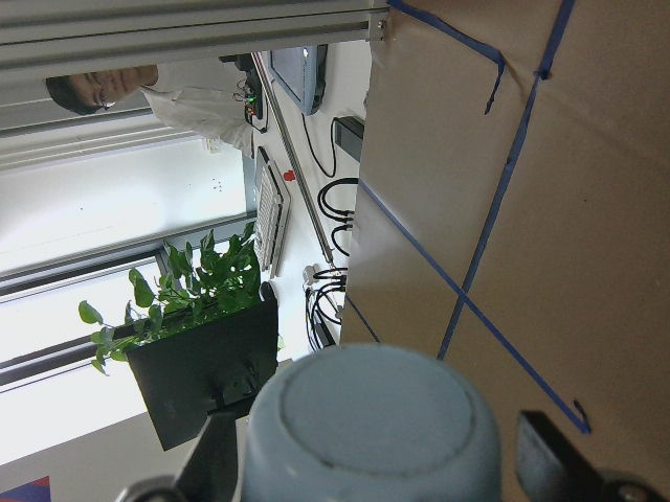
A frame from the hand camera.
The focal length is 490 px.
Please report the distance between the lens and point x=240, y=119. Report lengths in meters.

Approximately 1.617 m.

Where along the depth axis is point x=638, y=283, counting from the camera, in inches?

Maybe 13.7 in.

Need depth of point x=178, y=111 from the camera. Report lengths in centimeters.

Close to 155.0 cm.

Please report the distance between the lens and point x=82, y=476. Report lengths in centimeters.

About 232.4 cm.

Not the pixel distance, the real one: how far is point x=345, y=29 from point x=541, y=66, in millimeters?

215 mm or so.

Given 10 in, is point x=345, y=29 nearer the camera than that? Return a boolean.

false

